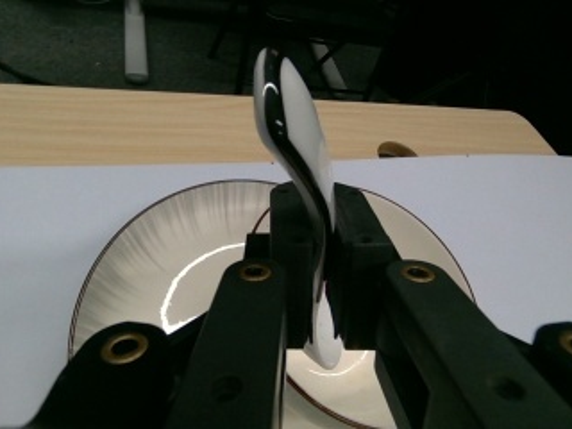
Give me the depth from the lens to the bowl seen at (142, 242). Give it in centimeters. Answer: 20.8 centimeters
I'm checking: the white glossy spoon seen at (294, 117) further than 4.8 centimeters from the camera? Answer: yes
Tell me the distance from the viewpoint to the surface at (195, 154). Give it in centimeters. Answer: 31.2 centimeters
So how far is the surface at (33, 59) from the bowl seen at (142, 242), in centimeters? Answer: 131.6 centimeters
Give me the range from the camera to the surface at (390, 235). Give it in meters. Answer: 0.207 meters
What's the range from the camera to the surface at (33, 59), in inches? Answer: 47.3 inches
